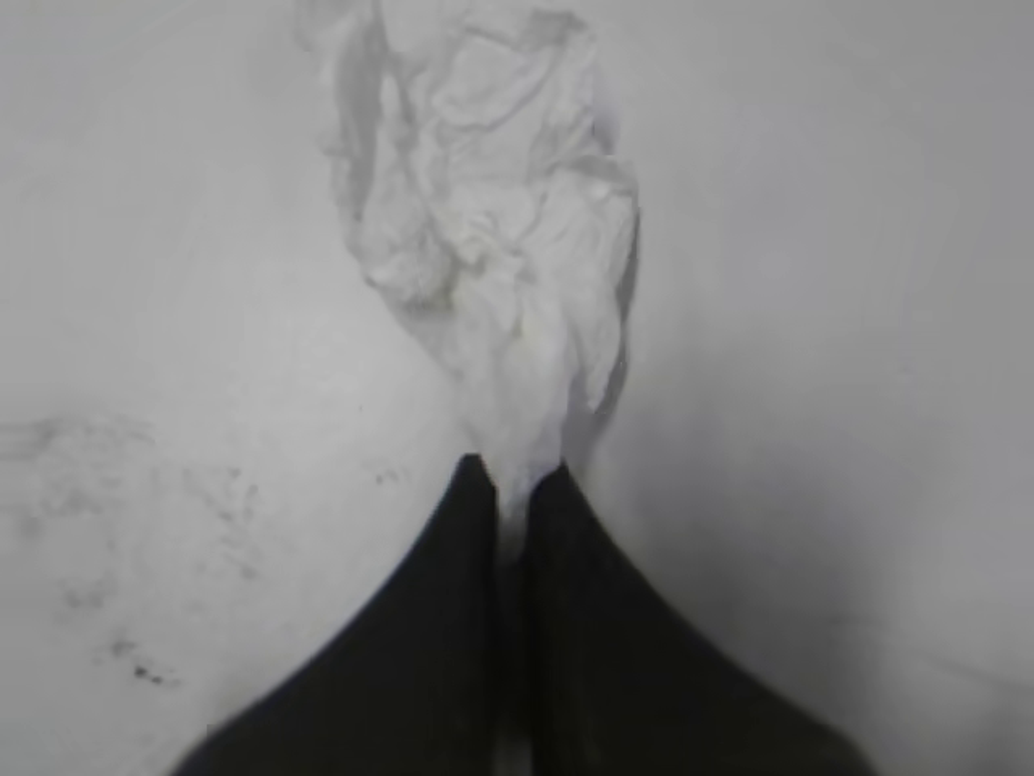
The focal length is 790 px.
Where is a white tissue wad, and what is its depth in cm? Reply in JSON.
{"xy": [487, 198], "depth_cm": 13.1}
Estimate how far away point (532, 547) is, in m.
0.095
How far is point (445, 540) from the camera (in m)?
0.093
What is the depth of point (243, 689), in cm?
13.3
